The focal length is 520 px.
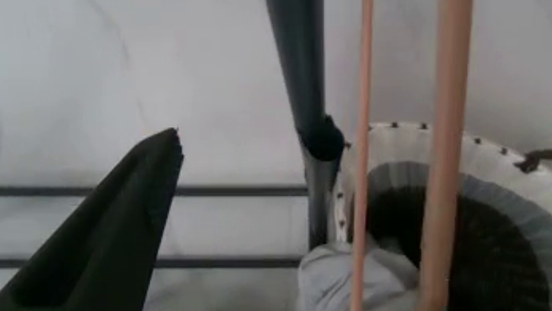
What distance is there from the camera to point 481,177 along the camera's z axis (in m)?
0.722

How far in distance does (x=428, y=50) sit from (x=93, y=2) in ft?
2.464

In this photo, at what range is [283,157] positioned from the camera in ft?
3.601

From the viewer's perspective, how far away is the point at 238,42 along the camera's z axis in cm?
115.6

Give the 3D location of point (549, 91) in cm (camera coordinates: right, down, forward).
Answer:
(60.5, -14.2, 107.9)

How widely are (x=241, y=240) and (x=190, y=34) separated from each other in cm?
46.6

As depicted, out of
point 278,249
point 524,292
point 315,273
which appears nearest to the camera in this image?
point 315,273

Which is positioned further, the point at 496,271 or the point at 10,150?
the point at 10,150

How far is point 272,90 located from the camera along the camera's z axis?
1.129 meters

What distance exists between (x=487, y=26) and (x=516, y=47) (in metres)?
0.079

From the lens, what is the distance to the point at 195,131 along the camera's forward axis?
44.25 inches

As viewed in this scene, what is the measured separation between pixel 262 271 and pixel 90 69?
0.576 metres

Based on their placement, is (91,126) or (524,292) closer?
(524,292)

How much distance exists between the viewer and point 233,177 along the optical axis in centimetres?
109.6

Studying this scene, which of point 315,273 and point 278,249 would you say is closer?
point 315,273

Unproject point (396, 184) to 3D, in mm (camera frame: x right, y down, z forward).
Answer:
(209, 50, 875)

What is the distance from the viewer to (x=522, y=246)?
0.849m

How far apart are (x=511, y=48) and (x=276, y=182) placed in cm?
60.1

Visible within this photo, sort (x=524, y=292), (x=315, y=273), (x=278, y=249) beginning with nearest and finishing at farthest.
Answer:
(x=315, y=273), (x=524, y=292), (x=278, y=249)

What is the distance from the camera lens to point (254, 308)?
3.401 feet

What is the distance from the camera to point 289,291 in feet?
3.395

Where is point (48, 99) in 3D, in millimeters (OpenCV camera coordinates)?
(-482, -119, 1165)

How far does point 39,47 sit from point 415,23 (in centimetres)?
82.9
